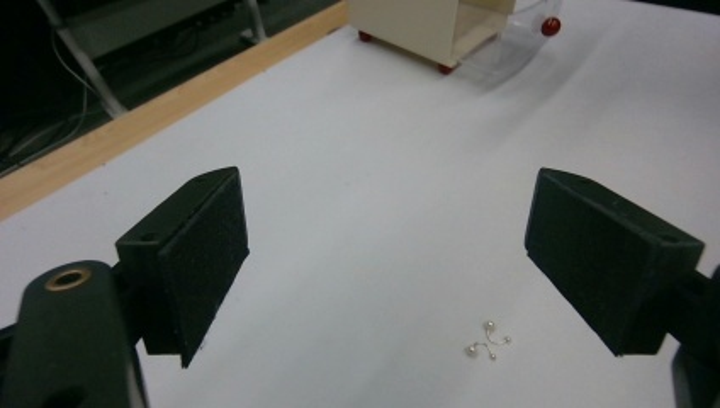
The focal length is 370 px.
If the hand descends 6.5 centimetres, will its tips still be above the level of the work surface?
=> yep
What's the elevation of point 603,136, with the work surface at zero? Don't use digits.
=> zero centimetres
